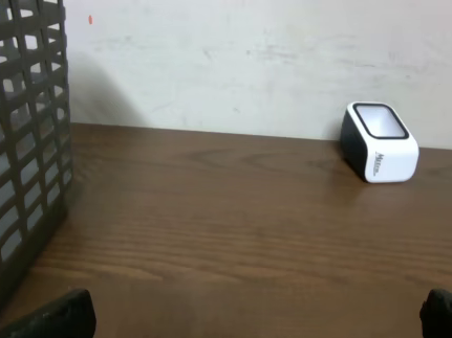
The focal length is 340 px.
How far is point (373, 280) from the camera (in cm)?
34.0
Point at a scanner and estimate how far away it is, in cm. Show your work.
Position in the image: (380, 142)
Endpoints: (339, 142), (416, 142)
Apparent size = 416 - 339 = 77 px
Actual size: about 11.9 cm
Distance from the camera = focal length * actual size / apparent size = 340 * 11.9 / 77 = 52.5 cm
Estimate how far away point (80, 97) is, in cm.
56.6
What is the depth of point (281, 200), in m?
0.448
